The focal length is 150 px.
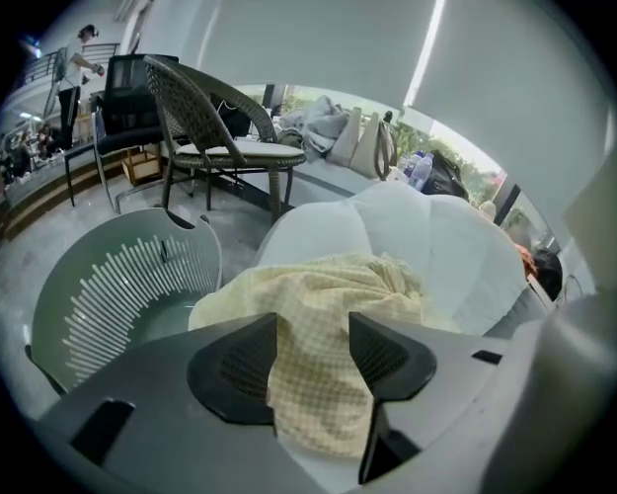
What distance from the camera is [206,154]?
0.24 m

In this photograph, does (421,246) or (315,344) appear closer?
(315,344)

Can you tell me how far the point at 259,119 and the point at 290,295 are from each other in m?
0.74

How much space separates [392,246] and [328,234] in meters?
0.14

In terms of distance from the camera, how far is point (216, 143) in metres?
0.22

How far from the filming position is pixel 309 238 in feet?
0.58

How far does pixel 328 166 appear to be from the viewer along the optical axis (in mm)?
597

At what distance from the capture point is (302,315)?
9.7 cm

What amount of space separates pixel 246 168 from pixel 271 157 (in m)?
0.06

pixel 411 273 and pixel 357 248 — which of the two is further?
pixel 411 273

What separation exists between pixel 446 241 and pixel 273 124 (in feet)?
2.51

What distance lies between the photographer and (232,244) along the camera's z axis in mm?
610

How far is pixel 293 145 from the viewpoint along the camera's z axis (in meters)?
0.56

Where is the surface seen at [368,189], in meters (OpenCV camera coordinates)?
(0.131, -0.126, 0.298)

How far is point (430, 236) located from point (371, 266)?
0.25 metres

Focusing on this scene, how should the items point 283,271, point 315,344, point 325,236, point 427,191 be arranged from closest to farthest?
1. point 315,344
2. point 283,271
3. point 325,236
4. point 427,191

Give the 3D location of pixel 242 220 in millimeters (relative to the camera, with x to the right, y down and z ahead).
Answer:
(-350, -138, 748)

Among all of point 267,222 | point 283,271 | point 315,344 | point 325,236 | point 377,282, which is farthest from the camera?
point 267,222

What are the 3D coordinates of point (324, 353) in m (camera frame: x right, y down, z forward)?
(0.011, 0.075, 0.092)

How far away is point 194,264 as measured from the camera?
283mm

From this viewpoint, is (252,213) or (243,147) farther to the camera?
(252,213)

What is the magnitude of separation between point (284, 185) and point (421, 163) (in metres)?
0.61

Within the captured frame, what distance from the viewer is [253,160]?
0.928 ft
